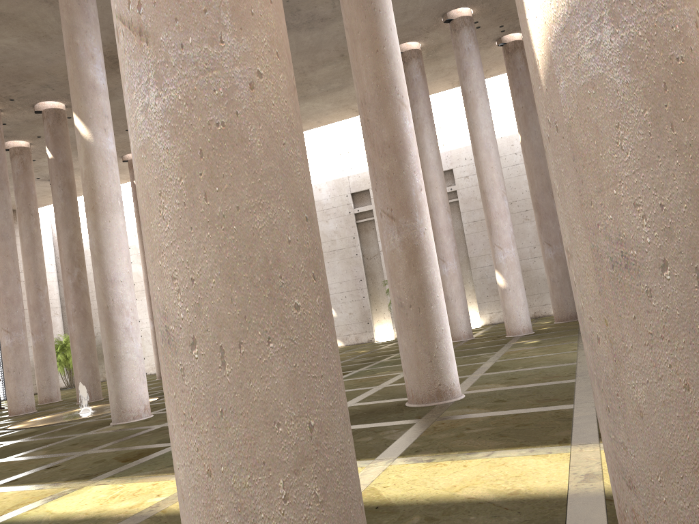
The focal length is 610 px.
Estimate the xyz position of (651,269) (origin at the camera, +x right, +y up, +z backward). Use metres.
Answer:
(1.28, -0.03, -2.57)

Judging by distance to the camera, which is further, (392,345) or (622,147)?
(392,345)

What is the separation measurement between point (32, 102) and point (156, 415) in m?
13.7

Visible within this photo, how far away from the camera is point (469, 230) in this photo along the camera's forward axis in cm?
2765

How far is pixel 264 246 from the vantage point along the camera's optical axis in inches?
97.0

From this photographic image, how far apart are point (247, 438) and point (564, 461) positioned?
3.46m

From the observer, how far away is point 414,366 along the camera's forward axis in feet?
28.7

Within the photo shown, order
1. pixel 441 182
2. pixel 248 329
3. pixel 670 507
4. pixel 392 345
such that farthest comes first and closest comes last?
pixel 392 345
pixel 441 182
pixel 670 507
pixel 248 329

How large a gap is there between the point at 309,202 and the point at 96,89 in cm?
1247

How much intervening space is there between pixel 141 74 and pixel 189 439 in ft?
5.00

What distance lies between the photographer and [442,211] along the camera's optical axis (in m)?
20.7

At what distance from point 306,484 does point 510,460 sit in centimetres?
331

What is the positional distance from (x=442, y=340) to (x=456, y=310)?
11913 mm

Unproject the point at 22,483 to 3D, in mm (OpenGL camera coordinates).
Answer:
(-4220, -2862, -7821)

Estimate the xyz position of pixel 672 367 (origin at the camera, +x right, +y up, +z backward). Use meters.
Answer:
(1.35, -0.44, -2.53)

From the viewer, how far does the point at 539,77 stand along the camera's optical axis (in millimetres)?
2956

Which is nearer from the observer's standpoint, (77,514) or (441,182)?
(77,514)

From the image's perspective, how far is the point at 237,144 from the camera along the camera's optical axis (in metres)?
2.48

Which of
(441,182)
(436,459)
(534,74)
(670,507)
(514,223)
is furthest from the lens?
(514,223)

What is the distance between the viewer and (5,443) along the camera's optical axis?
12482mm

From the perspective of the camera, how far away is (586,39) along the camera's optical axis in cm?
270

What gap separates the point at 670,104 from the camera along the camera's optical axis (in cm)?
258

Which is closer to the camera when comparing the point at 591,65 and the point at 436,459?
the point at 591,65
